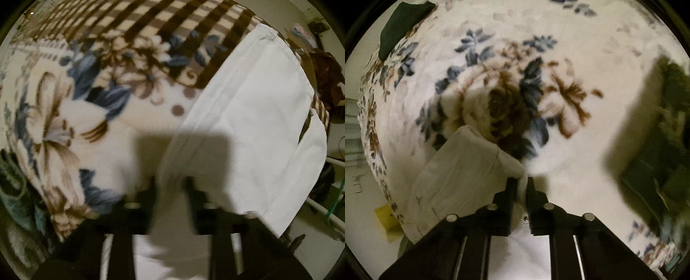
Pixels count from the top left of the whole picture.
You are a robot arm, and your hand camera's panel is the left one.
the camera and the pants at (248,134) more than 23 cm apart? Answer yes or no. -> No
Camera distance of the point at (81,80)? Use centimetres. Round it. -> 9 cm.
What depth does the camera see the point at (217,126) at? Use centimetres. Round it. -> I'd say 10 cm.
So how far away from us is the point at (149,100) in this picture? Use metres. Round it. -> The camera is 0.10 m from the point at (149,100).
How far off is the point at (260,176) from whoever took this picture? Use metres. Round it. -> It's roughly 0.11 m from the lens.
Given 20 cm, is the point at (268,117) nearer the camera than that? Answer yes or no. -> Yes
